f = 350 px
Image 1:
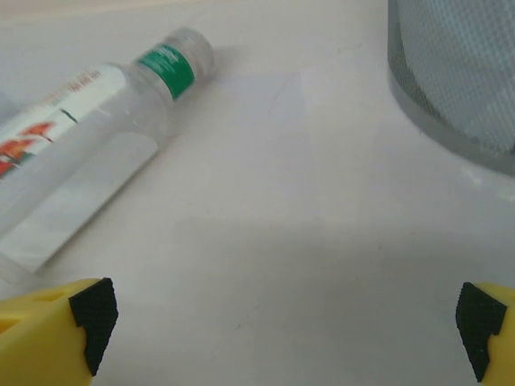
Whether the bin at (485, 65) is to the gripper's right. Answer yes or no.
Yes.
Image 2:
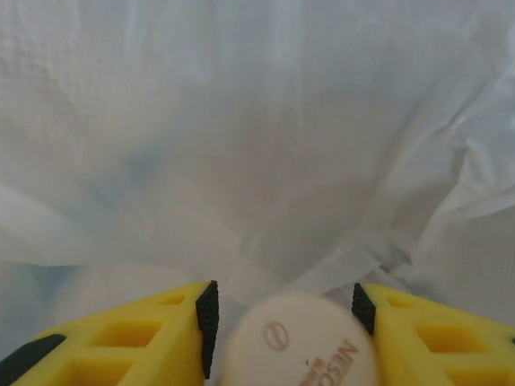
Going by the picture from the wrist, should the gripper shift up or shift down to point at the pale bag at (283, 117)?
I'd say up.
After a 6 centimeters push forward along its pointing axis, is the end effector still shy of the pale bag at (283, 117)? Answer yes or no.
Yes.
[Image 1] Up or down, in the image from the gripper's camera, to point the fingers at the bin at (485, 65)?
It's up.
